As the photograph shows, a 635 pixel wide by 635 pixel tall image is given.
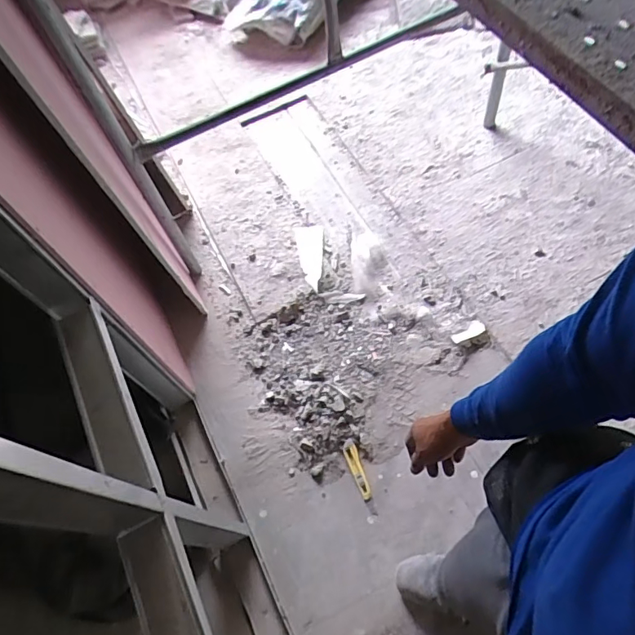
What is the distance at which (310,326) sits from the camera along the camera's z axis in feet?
4.892

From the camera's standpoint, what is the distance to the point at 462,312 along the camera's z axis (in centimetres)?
147.9

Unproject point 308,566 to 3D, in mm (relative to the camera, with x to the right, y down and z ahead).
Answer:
(-21, 605, 1208)

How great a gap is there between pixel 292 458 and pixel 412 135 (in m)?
1.254

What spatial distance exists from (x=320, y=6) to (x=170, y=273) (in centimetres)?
173.5

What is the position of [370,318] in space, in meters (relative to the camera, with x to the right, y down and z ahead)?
(0.161, 0.004, 1.489)

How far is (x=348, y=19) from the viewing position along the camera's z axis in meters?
2.104

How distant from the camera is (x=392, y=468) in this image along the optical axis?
1.301 m

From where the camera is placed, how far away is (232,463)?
1.342 m

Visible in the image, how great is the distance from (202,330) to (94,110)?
2.189ft

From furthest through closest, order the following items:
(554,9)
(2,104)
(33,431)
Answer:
1. (33,431)
2. (2,104)
3. (554,9)

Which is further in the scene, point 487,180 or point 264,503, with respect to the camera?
point 487,180

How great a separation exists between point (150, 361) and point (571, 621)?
1.026 metres

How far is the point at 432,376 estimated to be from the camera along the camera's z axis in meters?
1.403

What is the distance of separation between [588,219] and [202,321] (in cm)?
127.9

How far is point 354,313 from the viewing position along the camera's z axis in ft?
4.914

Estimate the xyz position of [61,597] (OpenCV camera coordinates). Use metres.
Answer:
(-0.594, 0.651, 1.152)

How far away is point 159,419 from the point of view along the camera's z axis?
1.330 metres

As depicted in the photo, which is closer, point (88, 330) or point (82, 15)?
point (88, 330)

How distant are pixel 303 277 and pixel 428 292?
1.280 ft

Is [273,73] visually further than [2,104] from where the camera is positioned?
Yes

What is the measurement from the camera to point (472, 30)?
2085 mm

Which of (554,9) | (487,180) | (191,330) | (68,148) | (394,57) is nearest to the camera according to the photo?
(554,9)
